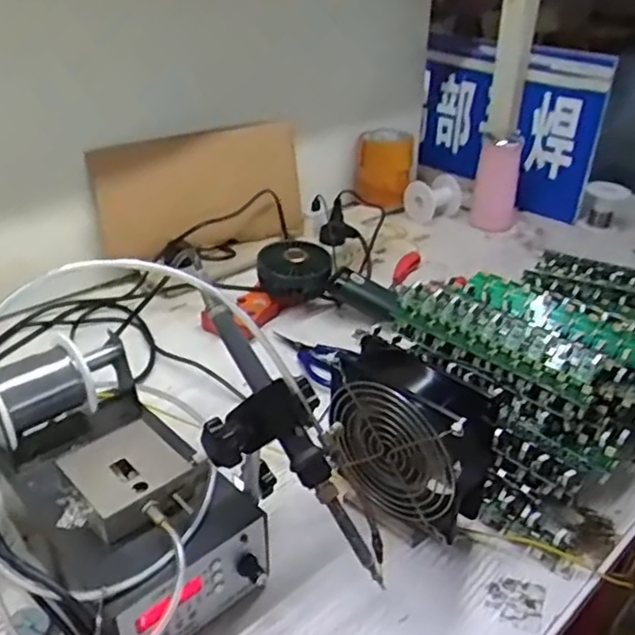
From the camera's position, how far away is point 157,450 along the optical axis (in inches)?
17.05

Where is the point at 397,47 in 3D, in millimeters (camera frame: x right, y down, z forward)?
(123, -419, 1004)

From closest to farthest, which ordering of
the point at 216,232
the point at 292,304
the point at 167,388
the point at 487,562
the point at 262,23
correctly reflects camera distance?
the point at 487,562 → the point at 167,388 → the point at 292,304 → the point at 216,232 → the point at 262,23

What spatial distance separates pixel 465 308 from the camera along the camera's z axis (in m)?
0.617

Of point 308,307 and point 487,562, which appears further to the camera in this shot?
point 308,307

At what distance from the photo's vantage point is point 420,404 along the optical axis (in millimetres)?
435

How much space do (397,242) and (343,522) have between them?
2.101 feet

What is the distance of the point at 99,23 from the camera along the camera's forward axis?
833 mm

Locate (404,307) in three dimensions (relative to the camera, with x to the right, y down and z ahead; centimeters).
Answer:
(8.6, -1.0, 63.9)

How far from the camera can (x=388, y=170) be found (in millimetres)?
1037

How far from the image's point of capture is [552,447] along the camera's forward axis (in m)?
0.502

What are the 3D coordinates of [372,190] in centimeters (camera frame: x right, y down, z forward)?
(8.8, -20.3, 103.5)

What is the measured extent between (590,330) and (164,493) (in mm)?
399

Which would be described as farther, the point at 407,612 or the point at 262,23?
the point at 262,23

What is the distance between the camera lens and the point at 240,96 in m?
1.170

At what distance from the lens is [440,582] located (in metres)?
0.463

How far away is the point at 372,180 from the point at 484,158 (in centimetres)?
17.5

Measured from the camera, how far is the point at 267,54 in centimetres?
105.4

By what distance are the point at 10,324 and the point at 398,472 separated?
486 mm

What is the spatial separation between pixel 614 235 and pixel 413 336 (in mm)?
586

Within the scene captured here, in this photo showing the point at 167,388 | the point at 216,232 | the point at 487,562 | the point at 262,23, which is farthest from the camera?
the point at 262,23

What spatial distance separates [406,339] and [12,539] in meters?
0.369

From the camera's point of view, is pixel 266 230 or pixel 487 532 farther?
pixel 266 230
